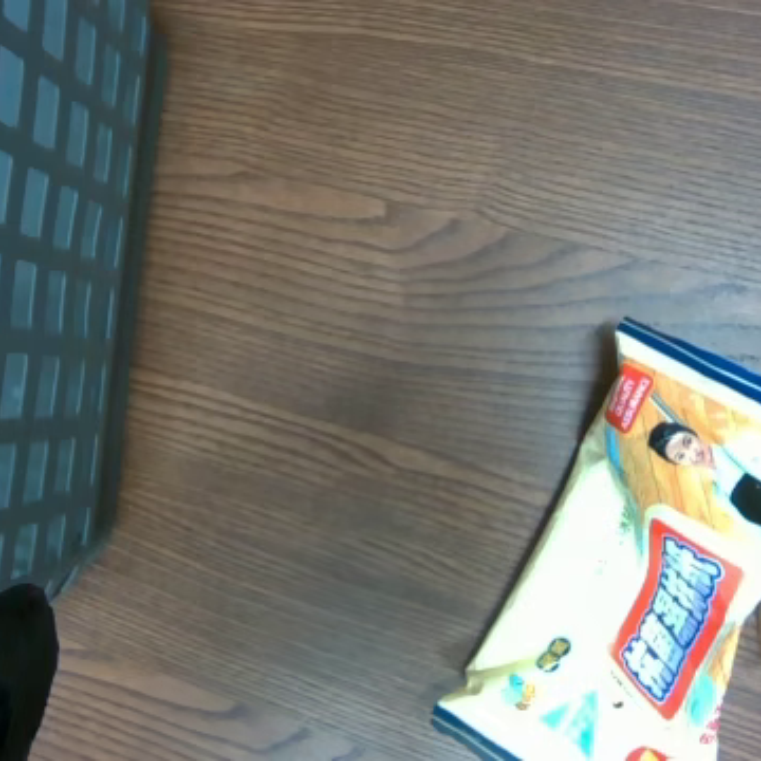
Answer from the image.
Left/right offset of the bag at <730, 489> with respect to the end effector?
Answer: 136 mm right
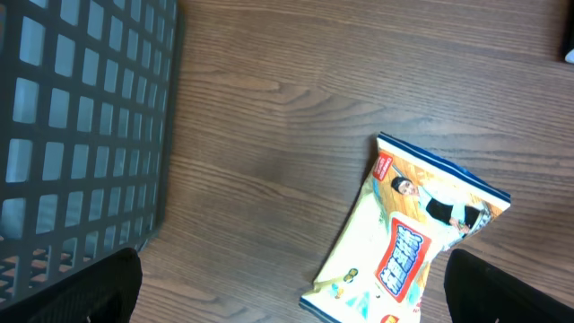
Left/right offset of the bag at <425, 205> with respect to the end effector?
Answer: 134 mm right
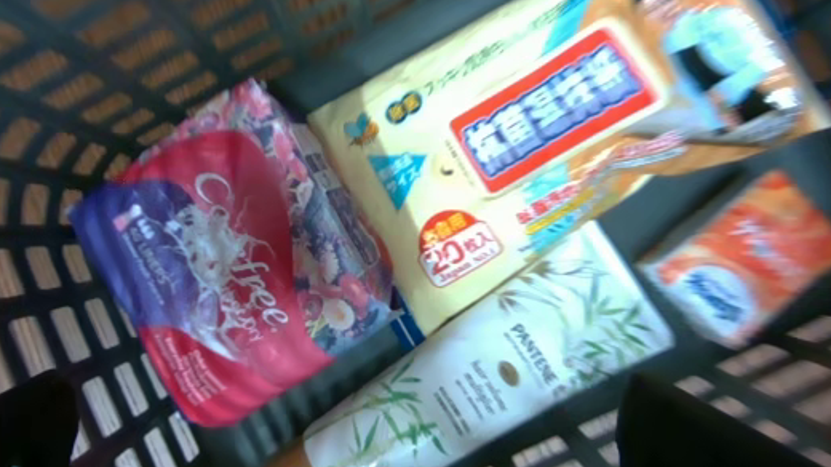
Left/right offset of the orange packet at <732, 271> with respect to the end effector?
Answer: 186 mm right
